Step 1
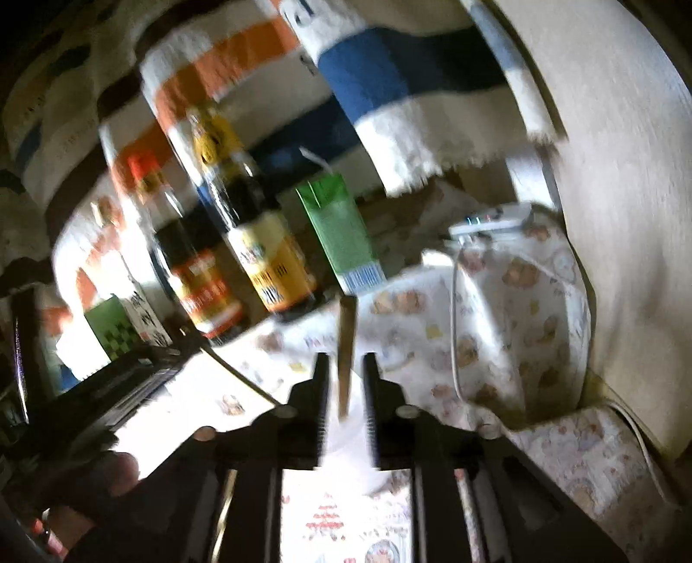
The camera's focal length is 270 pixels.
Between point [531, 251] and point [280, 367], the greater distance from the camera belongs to point [280, 367].
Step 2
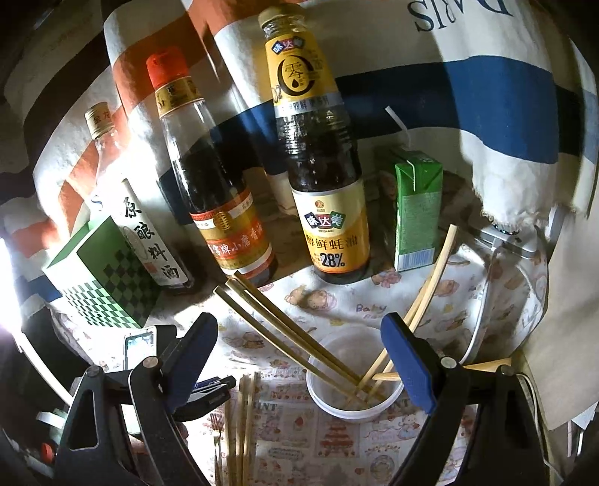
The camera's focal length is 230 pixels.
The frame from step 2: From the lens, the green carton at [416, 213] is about 17.4 cm away.
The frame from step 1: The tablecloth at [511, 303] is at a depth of 22.1 cm.
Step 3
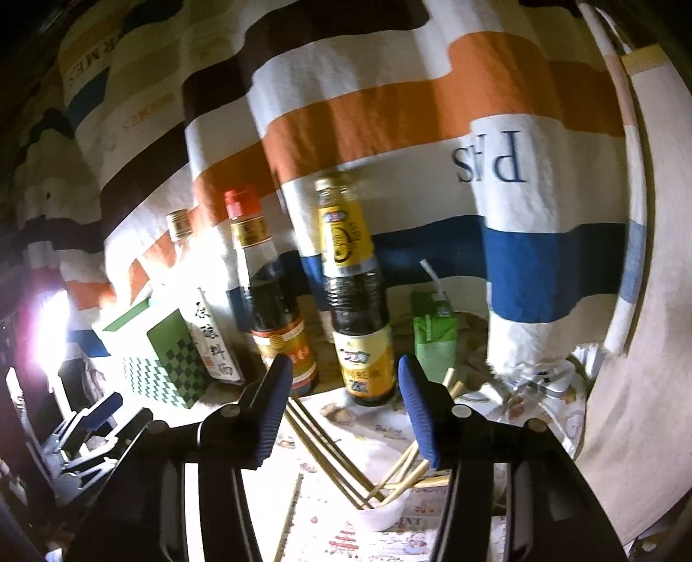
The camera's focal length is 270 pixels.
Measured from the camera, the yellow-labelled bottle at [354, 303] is 24.3 cm away.
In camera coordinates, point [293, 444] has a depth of 32.4 cm.
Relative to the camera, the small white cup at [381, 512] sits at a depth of 20.0 cm.
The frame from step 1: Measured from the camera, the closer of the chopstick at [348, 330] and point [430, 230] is the chopstick at [348, 330].
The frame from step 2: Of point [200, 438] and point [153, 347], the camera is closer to point [153, 347].
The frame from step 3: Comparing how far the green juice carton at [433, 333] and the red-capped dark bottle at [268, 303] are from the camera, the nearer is the green juice carton.
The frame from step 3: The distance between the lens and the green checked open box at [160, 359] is 28.0 cm.
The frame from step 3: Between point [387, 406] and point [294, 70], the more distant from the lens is point [387, 406].
